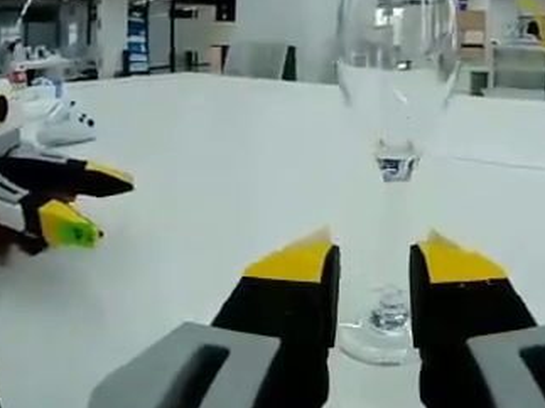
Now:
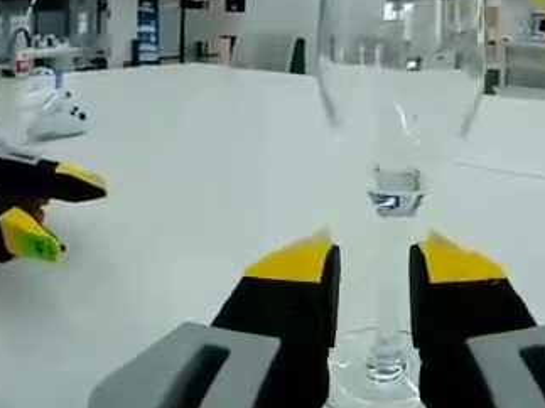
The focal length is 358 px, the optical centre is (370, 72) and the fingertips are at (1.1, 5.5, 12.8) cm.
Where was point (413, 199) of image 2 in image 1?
[411, 161]
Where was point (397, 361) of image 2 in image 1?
[401, 312]
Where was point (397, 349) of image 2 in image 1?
[401, 303]
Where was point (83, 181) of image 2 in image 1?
[112, 176]
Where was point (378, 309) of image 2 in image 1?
[383, 272]
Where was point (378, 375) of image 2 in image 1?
[385, 324]
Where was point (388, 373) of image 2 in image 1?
[394, 323]
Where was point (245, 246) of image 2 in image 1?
[249, 241]
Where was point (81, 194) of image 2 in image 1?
[109, 189]
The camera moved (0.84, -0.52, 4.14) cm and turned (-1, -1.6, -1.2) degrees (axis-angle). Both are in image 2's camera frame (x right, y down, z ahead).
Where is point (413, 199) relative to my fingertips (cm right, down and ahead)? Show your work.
In image 1: (411, 161)
Lens distortion: too large to triangulate
Depth by eye ≈ 10.8 cm
Right of the camera ≈ 1.4 cm
Down from the camera ≈ 4.0 cm
Offset = (right, down, depth) − fingertips = (1.4, 4.0, 10.8) − (1.1, 5.5, 12.8) = (0.3, -1.5, -2.0) cm
Between the fingers? maybe
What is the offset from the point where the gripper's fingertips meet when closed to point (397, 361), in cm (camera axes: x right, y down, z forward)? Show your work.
In image 1: (401, 312)
Lens distortion: too large to triangulate
Depth by eye ≈ 14.6 cm
Right of the camera ≈ 1.4 cm
Down from the camera ≈ 15.6 cm
Offset = (right, down, depth) − fingertips = (1.4, 15.6, 14.6) − (1.1, 5.5, 12.8) = (0.3, 10.1, 1.8) cm
Between the fingers? no
